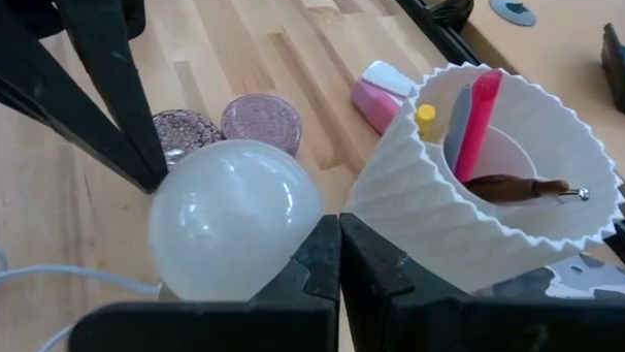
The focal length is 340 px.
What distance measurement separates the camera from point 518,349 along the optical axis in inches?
1.38

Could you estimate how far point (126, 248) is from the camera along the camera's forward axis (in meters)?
0.218

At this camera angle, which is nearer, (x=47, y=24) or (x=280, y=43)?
(x=47, y=24)

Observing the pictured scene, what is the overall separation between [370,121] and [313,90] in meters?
0.066

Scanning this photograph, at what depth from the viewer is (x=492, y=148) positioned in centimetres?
20.9

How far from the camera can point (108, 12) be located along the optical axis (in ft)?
0.325

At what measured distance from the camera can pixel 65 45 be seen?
0.298 metres

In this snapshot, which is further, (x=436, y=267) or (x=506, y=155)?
(x=506, y=155)

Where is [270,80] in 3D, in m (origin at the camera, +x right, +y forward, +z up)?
(-0.041, 0.327, 0.094)

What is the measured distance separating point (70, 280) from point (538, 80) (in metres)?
0.522

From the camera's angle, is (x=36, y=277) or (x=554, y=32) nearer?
(x=36, y=277)

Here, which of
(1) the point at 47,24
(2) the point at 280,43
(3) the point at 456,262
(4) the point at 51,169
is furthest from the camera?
(2) the point at 280,43

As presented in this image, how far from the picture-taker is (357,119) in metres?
0.323

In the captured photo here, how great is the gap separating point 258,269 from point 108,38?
8.4cm

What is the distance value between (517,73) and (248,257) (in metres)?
0.452

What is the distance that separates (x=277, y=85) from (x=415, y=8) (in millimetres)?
233

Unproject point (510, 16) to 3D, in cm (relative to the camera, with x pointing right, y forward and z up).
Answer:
(29.3, 49.5, 23.7)

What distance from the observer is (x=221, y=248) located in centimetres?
10.3

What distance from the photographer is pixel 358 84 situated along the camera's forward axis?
313mm

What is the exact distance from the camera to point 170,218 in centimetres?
10.6

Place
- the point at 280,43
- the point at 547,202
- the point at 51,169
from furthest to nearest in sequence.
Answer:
the point at 280,43 > the point at 51,169 > the point at 547,202

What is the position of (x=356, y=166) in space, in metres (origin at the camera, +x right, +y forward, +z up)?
(0.038, 0.294, 0.008)

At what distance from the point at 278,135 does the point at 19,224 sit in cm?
17.9
